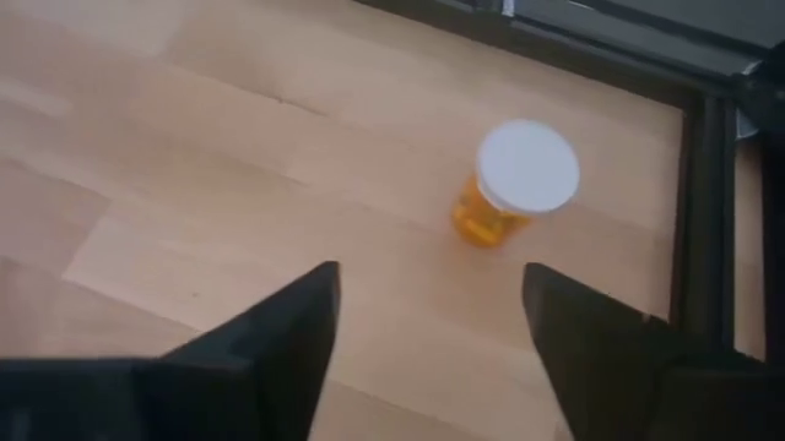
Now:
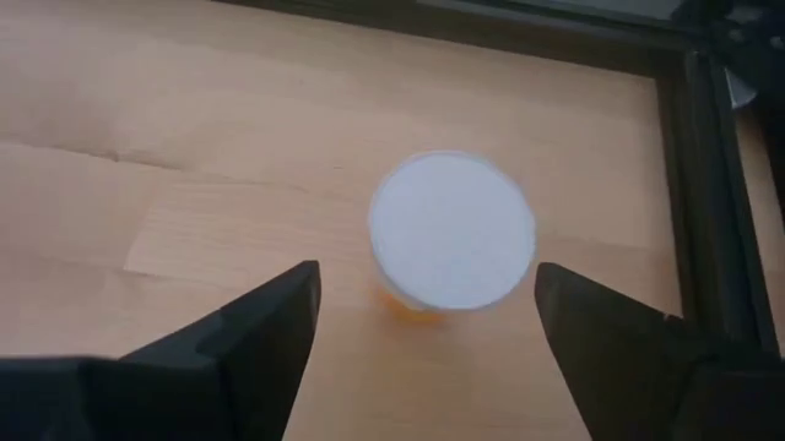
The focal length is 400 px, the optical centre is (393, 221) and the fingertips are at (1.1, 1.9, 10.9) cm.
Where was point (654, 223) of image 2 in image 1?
[662, 214]
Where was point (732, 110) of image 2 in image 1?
[736, 141]
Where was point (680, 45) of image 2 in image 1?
[703, 87]
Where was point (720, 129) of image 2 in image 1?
[724, 153]
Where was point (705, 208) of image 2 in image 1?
[701, 207]
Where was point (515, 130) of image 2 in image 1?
[566, 129]
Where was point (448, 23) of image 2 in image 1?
[527, 44]
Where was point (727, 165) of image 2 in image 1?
[724, 181]
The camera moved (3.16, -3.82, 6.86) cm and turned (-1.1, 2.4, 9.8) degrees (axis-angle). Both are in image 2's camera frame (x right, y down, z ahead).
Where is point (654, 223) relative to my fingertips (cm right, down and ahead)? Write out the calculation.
In image 1: (662, 214)
Lens distortion: small
Without the rotation = (662, 214) rotated by (1.1, -2.4, -9.8) degrees = (633, 163)
Parallax in y = 163 - 223 = -60 px
Pixels from centre = 163 - 221 = -58 px
Depth = (focal length * move down - pixels from centre * move ahead) / parallax = (400 * (-3.82) - (-58) * 6.86) / (-60) = (-1528 - (-397.88)) / (-60) = -1130.12 / (-60) = 18.8 cm
Right of the camera = (x - centre x) * depth / focal length = (654 - 393) * 18.8 / 400 = 12.3 cm
Down from the camera = (y - centre y) * depth / focal length = (223 - 221) * 18.8 / 400 = 0.1 cm
Offset = (right, down, depth) - fingertips = (12.3, 0.1, 18.8) - (1.1, 1.9, 10.9) = (11.2, -1.8, 7.9) cm
Between the fingers? no
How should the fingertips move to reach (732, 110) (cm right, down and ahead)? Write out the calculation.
In image 1: (736, 141)
Lens distortion: small
Without the rotation = (736, 141) rotated by (1.1, -2.4, -9.8) degrees = (691, 81)
Parallax in x = 691 - 732 = -41 px
Pixels from centre = 691 - 393 = 298 px
Depth = (focal length * move right - pixels from centre * move ahead) / parallax = (400 * 3.16 - 298 * 6.86) / (-41) = (1264 - 2044.28) / (-41) = -780.28 / (-41) = 19.0 cm
Right of the camera: about 16.3 cm
Down from the camera: about -5.3 cm
Offset = (right, down, depth) - fingertips = (16.3, -5.3, 19.0) - (1.1, 1.9, 10.9) = (15.2, -7.2, 8.1) cm
Between the fingers? no
